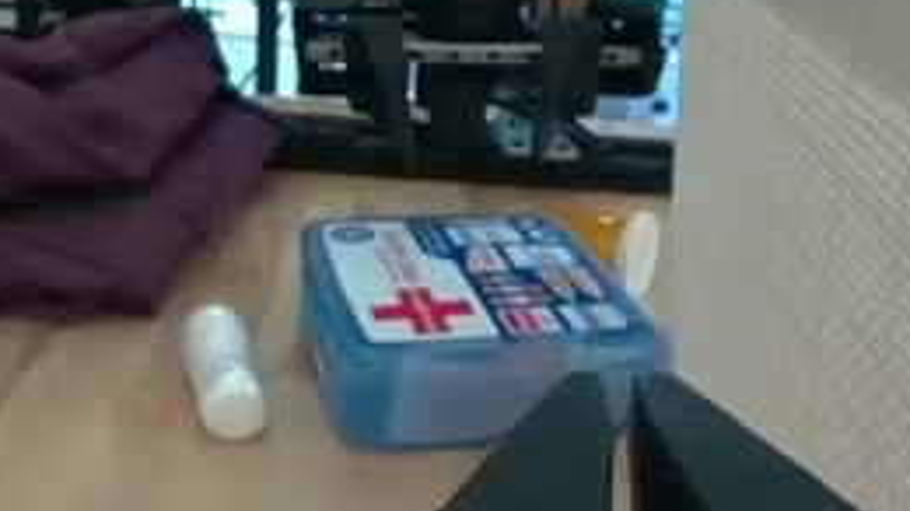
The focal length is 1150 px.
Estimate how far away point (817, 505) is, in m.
0.07
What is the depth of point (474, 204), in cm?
71.9
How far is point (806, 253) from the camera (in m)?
0.28
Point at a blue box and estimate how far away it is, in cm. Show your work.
Location: (460, 302)
Opposite edges: (309, 338), (645, 317)
Size in the image = √((645 - 309)² + (338 - 317)²) = 337 px
Physical size ≈ 13.5 cm
Distance from the camera = focal length × physical size / size in the image = 1150 × 13.5 / 337 = 46.1 cm
